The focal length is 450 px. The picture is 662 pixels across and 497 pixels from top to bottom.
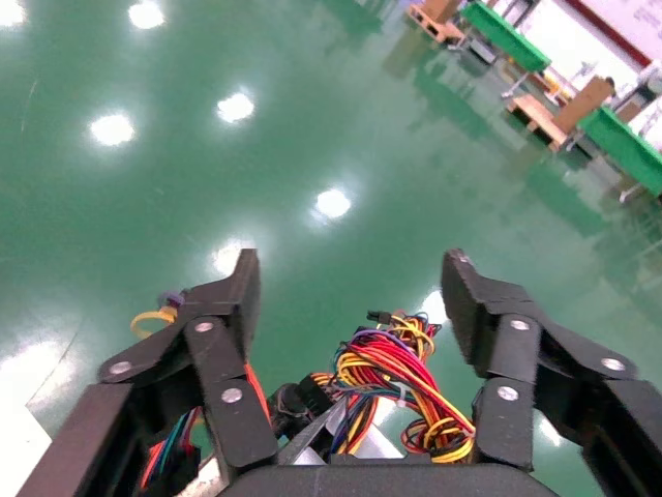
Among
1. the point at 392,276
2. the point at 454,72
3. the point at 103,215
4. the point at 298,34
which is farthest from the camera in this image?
the point at 454,72

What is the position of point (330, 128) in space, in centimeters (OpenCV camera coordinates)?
(-0.4, -69.8, 264.8)

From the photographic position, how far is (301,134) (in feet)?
7.98

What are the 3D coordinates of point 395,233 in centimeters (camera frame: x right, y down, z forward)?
(33.6, -7.8, 236.5)

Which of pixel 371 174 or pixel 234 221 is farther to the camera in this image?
pixel 371 174

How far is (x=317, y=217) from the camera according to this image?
6.775ft

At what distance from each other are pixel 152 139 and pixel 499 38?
5.54 meters

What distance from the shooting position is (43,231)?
1.29 m

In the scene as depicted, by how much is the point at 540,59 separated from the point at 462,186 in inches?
143.67

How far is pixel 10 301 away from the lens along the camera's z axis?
1.12m

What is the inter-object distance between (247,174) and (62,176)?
0.74 m

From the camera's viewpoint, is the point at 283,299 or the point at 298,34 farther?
the point at 298,34

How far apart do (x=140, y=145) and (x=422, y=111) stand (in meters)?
2.61

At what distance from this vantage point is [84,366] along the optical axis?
3.713 feet

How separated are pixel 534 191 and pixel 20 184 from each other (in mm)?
4027

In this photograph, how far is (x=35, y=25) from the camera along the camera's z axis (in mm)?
1776

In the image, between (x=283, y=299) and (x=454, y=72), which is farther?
(x=454, y=72)

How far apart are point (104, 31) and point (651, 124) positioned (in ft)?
21.97

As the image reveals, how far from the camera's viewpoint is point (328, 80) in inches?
120.05

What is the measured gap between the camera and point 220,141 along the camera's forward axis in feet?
6.55

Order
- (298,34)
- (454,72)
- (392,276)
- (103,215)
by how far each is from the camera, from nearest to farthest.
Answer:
1. (103,215)
2. (392,276)
3. (298,34)
4. (454,72)

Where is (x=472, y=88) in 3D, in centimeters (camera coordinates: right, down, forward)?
(161.1, -182.5, 518.7)

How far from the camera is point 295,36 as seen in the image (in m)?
3.16
